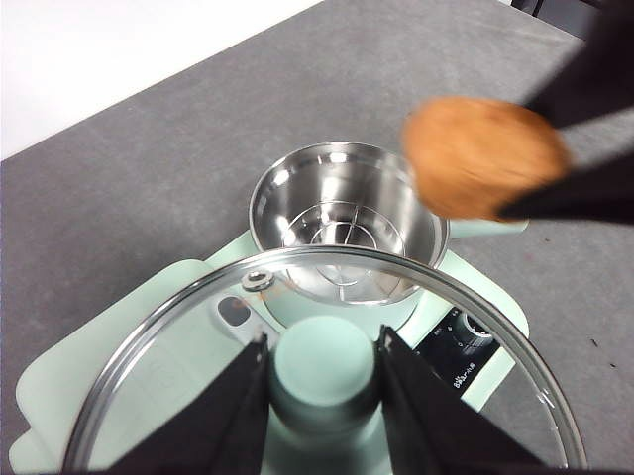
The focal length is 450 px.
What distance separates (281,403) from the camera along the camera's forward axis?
106 mm

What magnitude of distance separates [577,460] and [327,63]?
0.65m

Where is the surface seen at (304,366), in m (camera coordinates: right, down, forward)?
(-0.005, 0.031, 0.108)

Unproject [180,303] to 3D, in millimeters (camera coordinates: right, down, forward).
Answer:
(-55, 25, 172)

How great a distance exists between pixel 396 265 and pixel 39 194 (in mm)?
487

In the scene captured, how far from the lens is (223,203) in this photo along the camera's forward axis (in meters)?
0.52

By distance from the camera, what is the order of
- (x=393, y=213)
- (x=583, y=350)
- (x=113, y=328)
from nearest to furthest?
(x=113, y=328) < (x=393, y=213) < (x=583, y=350)

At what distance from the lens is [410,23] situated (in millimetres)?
762

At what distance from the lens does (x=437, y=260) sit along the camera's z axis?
12.79 inches

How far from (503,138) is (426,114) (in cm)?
3.2

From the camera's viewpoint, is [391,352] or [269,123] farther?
[269,123]

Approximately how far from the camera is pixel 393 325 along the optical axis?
0.37 m

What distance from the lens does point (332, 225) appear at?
1.375 feet

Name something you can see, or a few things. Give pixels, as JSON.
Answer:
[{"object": "glass lid", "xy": [327, 297]}]

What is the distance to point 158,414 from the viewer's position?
310 mm

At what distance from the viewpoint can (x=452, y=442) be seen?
7.2cm

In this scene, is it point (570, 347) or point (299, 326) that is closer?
point (299, 326)

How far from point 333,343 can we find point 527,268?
0.45 metres
